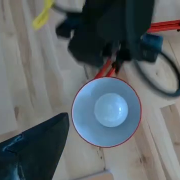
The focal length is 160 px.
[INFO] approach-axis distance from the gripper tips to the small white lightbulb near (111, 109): 16 cm
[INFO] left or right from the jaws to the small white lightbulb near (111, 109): left
